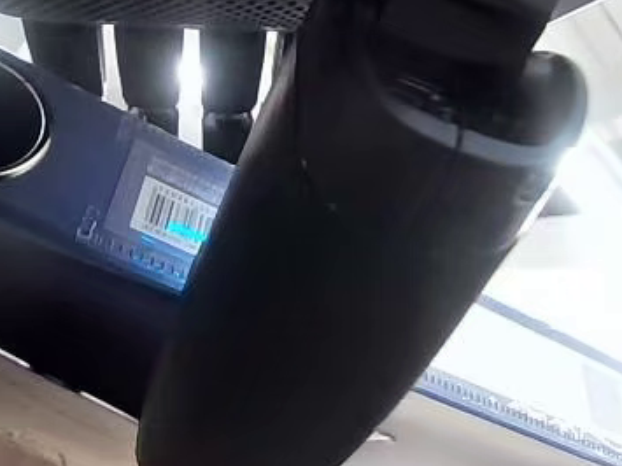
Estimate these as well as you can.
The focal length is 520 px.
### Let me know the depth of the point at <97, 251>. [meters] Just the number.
0.079

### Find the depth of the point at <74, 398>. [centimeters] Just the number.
12.1

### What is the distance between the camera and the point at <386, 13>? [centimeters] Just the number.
4.7

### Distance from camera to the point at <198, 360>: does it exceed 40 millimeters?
yes

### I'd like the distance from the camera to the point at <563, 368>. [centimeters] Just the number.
14.0

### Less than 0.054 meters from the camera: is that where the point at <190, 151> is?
no

